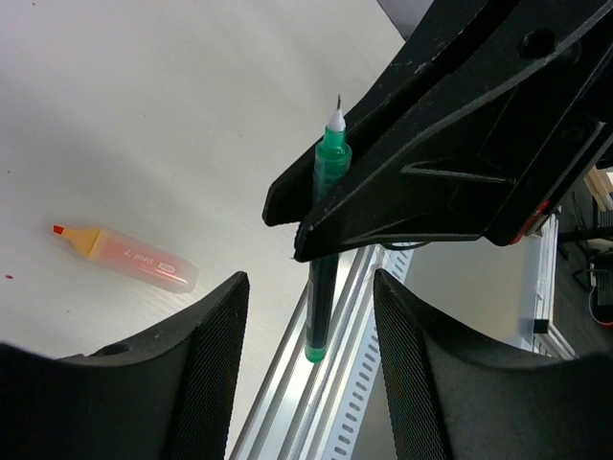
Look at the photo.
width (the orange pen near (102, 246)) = 25 millimeters
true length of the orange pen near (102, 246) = 105 millimeters
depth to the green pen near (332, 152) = 98 millimeters
